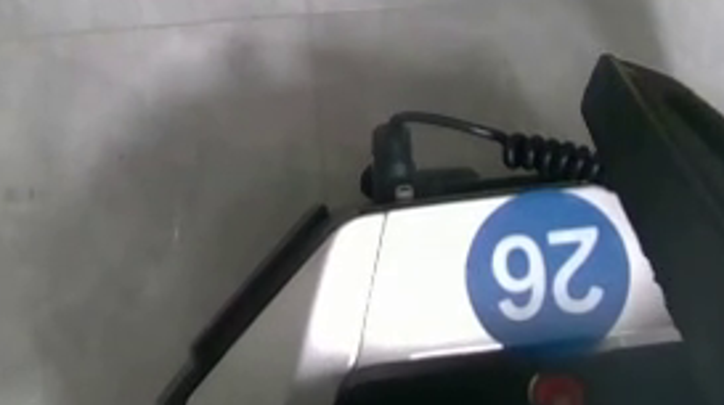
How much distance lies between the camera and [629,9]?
0.804m

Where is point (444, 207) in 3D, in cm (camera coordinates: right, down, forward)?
(4.4, 0.2, 51.1)

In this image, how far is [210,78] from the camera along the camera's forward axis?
713 mm

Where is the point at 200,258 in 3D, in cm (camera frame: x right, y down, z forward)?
(-13.7, 4.7, 72.0)

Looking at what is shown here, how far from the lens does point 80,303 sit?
2.294 feet

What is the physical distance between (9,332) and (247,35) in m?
0.318

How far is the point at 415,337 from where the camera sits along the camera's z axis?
515 mm

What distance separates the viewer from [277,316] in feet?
1.645

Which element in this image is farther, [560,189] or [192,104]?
[192,104]

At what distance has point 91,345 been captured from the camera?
0.704 metres

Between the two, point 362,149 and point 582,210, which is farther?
point 362,149

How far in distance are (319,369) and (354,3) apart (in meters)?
0.355

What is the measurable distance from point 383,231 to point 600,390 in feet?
0.526

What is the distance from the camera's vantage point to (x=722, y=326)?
0.100 m

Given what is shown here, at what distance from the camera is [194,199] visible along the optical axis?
28.18 inches

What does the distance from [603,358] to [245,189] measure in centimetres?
31.4

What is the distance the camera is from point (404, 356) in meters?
0.515

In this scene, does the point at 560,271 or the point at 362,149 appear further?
the point at 362,149

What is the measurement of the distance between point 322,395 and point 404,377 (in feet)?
0.160

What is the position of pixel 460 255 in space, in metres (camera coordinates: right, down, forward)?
(0.053, 0.029, 0.515)

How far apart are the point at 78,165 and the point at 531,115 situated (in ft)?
1.287
